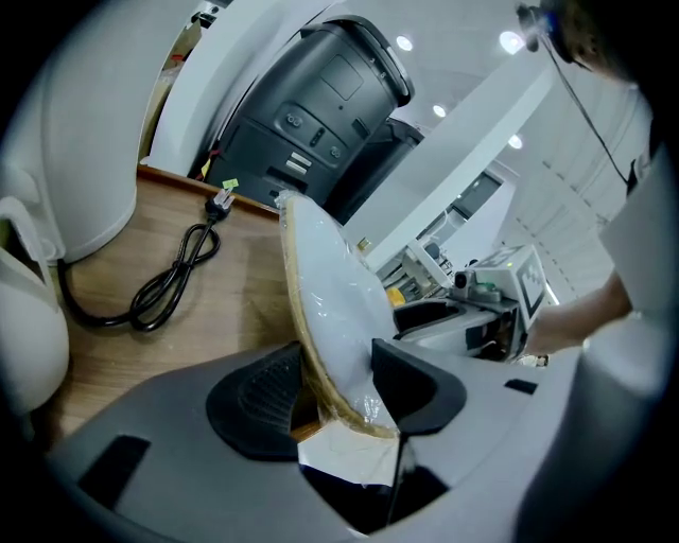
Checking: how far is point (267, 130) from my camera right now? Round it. ~0.44 m.
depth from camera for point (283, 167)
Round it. ~0.57 m.
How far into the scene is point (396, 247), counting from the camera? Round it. ~0.77 m.
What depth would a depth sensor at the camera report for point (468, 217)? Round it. ~4.57 m.
